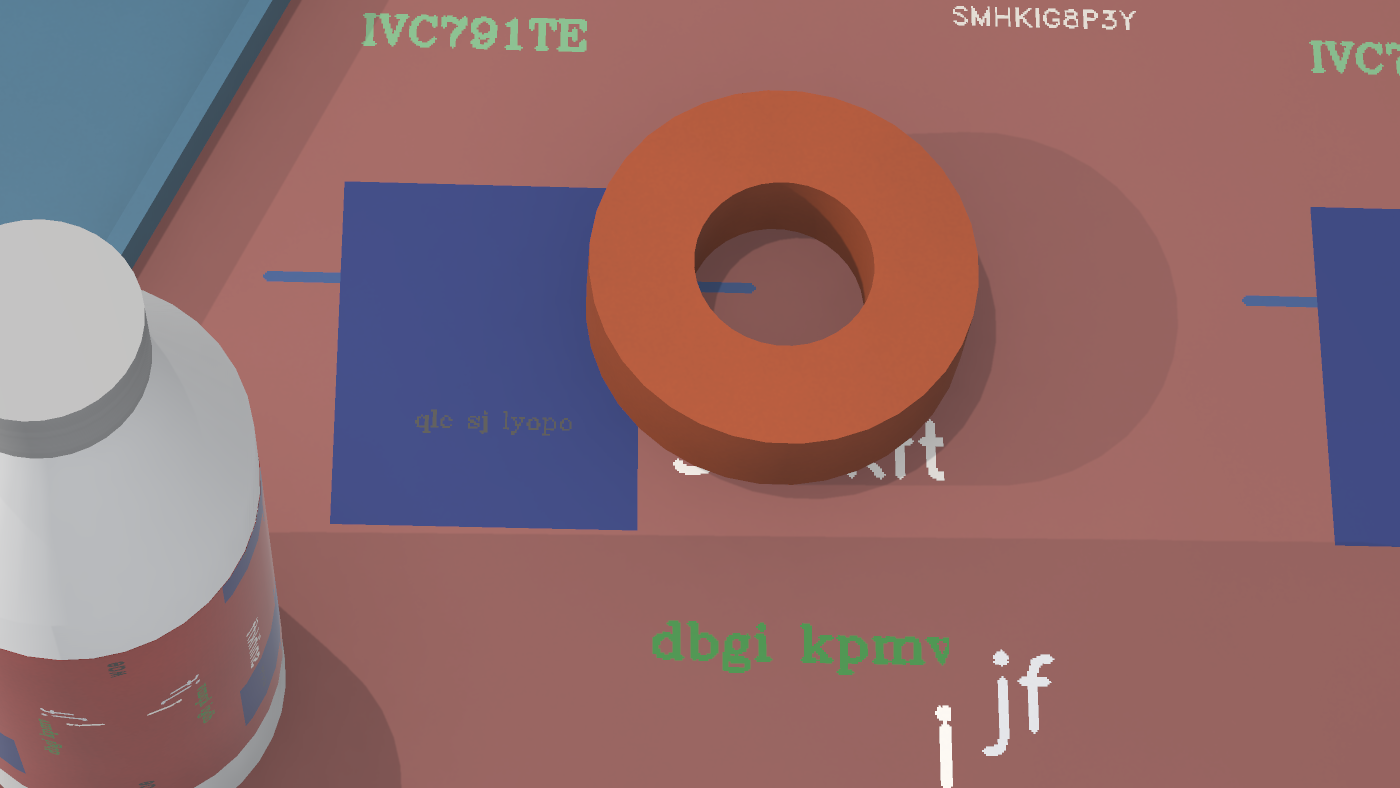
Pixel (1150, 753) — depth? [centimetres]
The camera is 64.2 centimeters from pixel (1150, 753).
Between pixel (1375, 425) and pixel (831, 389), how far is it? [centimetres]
Just about 10.2 centimeters.
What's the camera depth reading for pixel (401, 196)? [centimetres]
Pixel (401, 196) sits about 67.6 centimeters away.
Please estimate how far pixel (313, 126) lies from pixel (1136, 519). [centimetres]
It comes to 16.6 centimeters.
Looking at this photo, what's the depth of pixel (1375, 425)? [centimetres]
The depth is 66.9 centimeters.
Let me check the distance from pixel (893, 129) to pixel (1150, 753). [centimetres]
It's about 12.1 centimeters.
